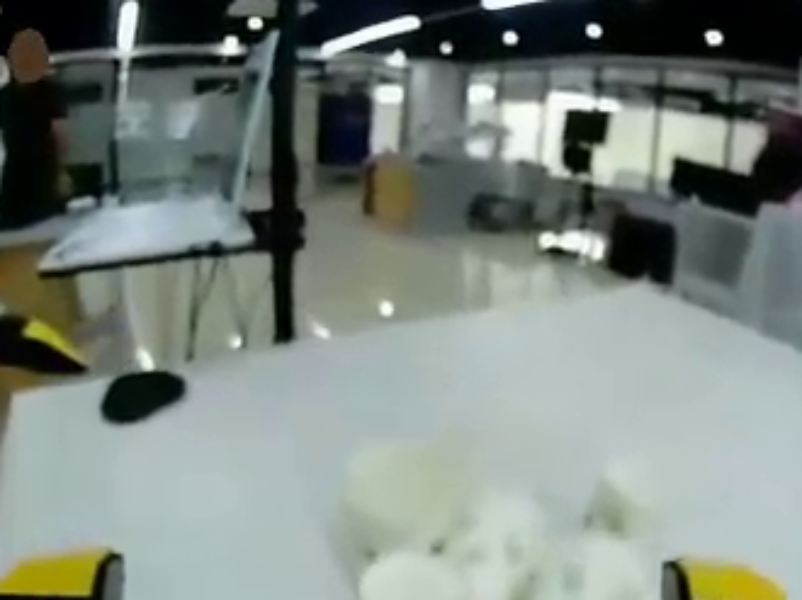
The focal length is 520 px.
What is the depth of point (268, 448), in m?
0.457
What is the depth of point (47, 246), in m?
1.546
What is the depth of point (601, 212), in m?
4.756
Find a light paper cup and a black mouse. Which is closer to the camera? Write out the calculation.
Light paper cup: pixel (404, 491), depth ≈ 29.4 cm
Black mouse: pixel (134, 394), depth ≈ 49.5 cm
Compare the depths: 29.4 < 49.5
Closer to the camera: light paper cup
